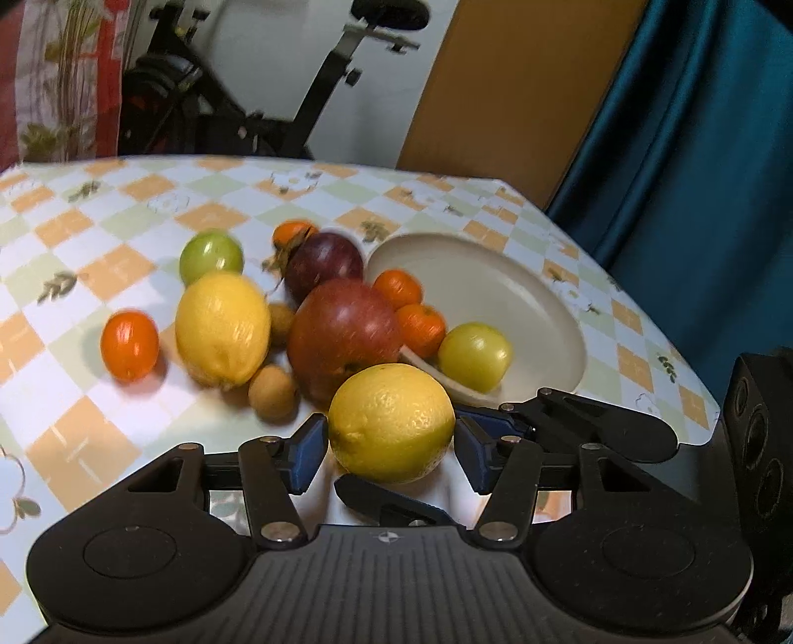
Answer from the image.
width of the green fruit near 475,354 = 4.3 centimeters
the small yellow fruit near 273,390 grasp width = 2.8 centimeters
